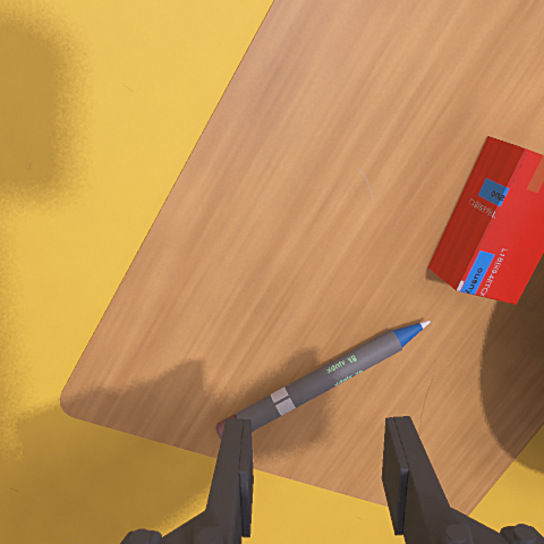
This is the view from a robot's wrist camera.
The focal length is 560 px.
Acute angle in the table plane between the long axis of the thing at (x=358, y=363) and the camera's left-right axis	25°
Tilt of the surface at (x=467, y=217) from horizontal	90°
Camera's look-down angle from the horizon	61°
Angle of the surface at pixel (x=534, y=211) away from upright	90°
